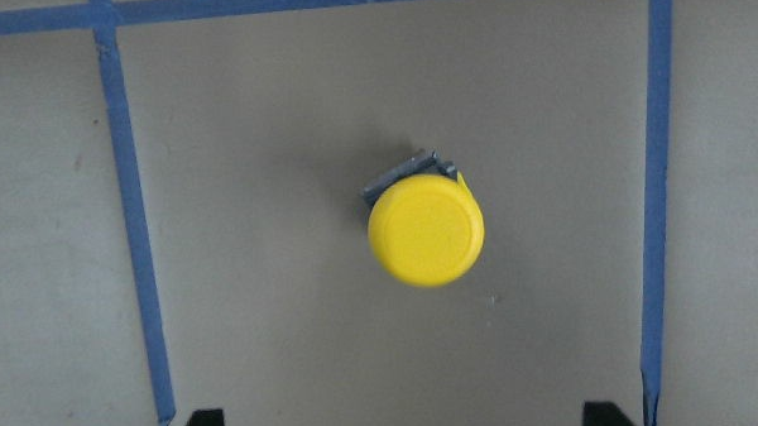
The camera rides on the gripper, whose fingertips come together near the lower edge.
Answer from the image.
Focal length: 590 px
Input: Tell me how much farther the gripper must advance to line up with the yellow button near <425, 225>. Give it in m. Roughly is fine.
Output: approx. 0.05 meters
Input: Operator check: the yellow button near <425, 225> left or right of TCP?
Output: right
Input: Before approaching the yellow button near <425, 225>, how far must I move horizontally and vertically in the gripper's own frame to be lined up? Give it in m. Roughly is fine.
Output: 0.01 meters right, 0.05 meters up
